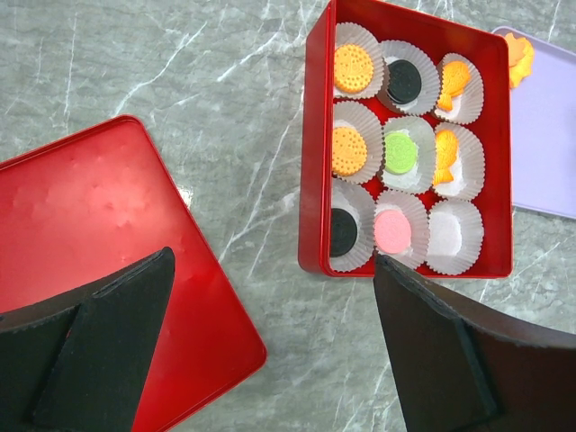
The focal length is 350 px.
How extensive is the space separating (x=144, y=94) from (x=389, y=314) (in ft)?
0.924

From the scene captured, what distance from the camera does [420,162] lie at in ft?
1.231

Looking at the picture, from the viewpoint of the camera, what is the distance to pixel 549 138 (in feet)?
1.480

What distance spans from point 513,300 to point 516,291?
0.012m

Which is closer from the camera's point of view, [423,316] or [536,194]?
[423,316]

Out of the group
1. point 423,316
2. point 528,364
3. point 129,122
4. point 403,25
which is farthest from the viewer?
point 403,25

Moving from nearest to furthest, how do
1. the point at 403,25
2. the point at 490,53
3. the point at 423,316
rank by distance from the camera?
the point at 423,316 < the point at 403,25 < the point at 490,53

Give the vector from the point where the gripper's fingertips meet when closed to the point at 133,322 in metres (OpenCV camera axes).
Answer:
(-0.043, 0.016, -0.038)

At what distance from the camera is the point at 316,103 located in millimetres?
319

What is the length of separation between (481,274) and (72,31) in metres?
0.441

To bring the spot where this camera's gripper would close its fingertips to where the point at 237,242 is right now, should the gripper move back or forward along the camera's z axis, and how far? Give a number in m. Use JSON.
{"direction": "forward", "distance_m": 0.173}

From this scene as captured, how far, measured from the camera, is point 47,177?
280mm

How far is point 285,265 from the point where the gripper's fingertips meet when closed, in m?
0.188

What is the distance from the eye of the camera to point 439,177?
14.91 inches

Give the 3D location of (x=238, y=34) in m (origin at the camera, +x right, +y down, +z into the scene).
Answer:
(-0.047, -0.177, 0.338)

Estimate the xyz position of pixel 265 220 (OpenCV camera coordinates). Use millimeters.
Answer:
(-20, 2, 332)

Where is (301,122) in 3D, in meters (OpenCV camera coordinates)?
(0.015, -0.095, 0.350)

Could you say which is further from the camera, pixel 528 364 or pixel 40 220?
pixel 40 220

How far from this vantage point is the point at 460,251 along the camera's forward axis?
0.389 metres

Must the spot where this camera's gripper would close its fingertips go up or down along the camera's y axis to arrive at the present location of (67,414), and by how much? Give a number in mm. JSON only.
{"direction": "down", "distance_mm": 27}

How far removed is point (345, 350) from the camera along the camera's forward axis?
1.139 ft

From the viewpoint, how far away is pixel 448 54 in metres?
0.380

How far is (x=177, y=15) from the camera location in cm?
32.1

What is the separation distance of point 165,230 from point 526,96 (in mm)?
465

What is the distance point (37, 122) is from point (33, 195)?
0.195ft

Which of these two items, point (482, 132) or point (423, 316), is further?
point (482, 132)

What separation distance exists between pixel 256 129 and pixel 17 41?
0.668ft
